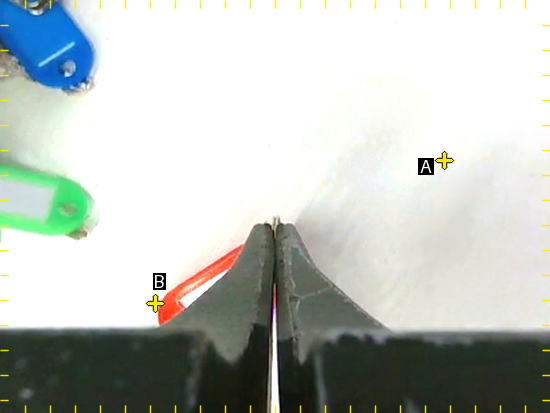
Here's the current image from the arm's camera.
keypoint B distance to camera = 6.9 inches.
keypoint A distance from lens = 6.8 inches.
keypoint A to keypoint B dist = 4.2 inches.
